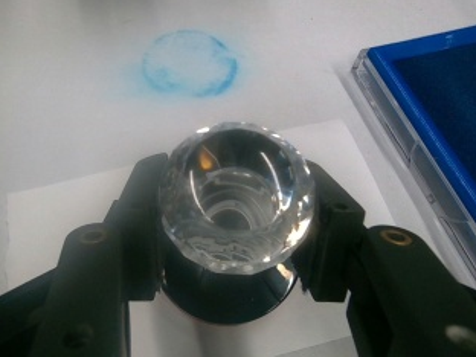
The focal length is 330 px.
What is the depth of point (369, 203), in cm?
13.6
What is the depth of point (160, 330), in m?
0.12
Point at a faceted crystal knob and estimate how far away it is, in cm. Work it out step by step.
Location: (237, 203)
Endpoints: (159, 198), (313, 198)
Apparent size = 313 − 159 = 154 px
True size ≈ 3.7 cm
Depth = focal length × true size / apparent size = 330 × 3.7 / 154 = 7.9 cm
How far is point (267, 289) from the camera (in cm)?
9.2
